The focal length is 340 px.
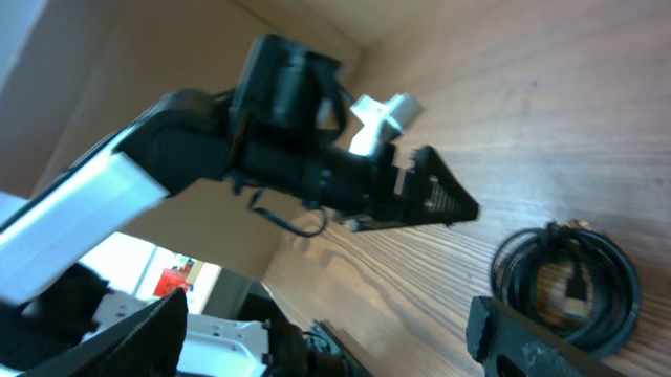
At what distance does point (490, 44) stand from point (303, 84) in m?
0.449

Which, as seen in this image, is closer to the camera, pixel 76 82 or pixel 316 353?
pixel 316 353

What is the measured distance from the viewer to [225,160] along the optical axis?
256mm

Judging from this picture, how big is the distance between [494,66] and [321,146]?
39.0 centimetres

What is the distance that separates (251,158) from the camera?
0.876 feet

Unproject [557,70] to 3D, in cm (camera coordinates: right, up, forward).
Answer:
(28.5, 14.8, 42.7)

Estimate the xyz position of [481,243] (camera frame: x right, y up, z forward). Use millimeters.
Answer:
(185, -69, 419)

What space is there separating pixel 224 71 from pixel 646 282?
946 millimetres

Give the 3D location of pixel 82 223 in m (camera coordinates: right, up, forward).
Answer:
(-0.199, -0.029, 0.268)

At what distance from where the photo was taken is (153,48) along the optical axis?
0.861 metres

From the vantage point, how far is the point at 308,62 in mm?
244

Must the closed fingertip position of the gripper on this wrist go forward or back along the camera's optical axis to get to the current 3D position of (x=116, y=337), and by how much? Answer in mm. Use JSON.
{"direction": "back", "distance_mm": 28}

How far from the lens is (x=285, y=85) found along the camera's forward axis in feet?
0.819

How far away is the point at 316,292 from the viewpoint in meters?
0.717

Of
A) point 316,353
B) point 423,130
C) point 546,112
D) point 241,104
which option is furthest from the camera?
point 423,130

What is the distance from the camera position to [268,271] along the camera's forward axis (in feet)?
3.271

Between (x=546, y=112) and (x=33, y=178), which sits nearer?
(x=546, y=112)

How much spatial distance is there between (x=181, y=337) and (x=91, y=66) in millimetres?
959

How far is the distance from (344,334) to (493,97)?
448 mm

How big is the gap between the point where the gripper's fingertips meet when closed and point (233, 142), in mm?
188

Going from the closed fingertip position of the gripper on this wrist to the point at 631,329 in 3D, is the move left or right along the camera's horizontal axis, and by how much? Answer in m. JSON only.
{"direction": "right", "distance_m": 0.230}

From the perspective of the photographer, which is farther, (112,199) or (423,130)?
(423,130)

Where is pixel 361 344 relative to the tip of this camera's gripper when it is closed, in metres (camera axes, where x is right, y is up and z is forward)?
(0.046, -0.212, 0.440)

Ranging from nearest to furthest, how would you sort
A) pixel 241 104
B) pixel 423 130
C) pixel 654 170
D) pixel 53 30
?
pixel 241 104, pixel 654 170, pixel 423 130, pixel 53 30

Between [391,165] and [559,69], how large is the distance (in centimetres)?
31.0

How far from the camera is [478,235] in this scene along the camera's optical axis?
429 millimetres

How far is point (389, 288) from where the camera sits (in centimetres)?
52.8
